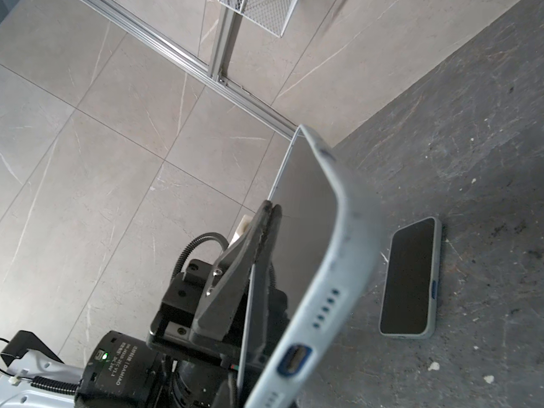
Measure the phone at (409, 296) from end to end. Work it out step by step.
Physical span: about 14.7 cm
Edges: (406, 337), (415, 222)
Apparent span = sqrt((415 - 406)^2 + (337 - 222)^2) = 115 px
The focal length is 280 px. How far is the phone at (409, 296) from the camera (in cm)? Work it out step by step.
Depth = focal length * physical span / apparent span = 280 * 14.7 / 115 = 35.8 cm
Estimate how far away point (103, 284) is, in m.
0.706
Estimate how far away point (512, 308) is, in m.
0.252
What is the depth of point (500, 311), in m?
0.259
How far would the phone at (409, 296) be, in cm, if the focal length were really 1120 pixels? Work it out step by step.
Depth = focal length * physical span / apparent span = 1120 * 14.7 / 115 = 143.2 cm
